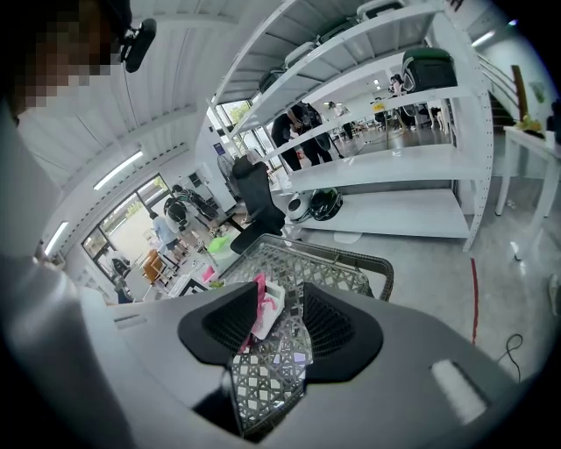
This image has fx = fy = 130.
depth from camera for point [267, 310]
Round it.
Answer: 0.3 meters.
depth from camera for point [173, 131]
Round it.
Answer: 2.3 meters.
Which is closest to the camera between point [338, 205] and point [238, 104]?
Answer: Point [338, 205].
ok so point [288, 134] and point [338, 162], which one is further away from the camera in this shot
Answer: Point [288, 134].
